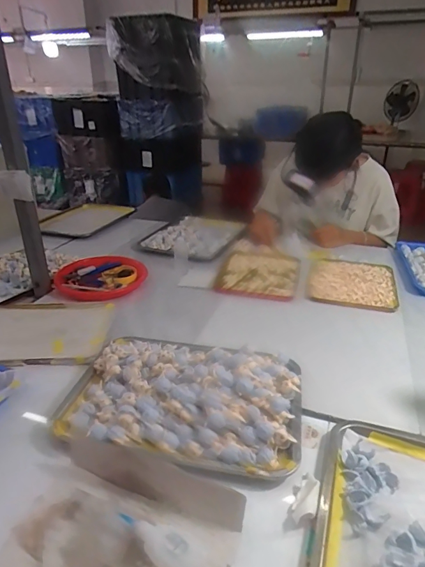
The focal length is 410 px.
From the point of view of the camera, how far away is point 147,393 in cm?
60.9

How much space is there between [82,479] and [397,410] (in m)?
0.468

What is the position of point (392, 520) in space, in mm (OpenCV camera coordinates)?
(204, 269, 462)

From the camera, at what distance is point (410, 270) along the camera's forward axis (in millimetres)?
1079

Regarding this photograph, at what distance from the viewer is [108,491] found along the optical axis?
1.625 feet

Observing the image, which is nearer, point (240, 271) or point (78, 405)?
point (78, 405)

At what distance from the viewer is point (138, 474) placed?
501mm

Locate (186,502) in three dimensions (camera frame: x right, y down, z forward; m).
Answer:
(-0.031, 0.256, 0.478)

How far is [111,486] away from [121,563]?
94 mm

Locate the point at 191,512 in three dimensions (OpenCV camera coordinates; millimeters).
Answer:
(-25, 264, 471)

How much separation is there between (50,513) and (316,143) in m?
1.056

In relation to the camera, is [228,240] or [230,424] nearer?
[230,424]

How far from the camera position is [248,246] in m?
1.260

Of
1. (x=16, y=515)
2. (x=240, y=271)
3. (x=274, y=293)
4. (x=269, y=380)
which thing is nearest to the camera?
(x=16, y=515)

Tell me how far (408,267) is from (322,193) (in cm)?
37.9

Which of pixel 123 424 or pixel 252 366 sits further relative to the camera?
pixel 252 366

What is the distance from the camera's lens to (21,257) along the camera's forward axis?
1.102 meters

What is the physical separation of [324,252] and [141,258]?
21.25 inches

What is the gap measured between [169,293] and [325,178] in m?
0.589

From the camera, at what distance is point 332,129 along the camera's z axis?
44.11 inches

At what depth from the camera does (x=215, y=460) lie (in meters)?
0.525

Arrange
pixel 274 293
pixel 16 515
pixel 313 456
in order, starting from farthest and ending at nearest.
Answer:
1. pixel 274 293
2. pixel 313 456
3. pixel 16 515

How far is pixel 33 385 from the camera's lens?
0.660 meters
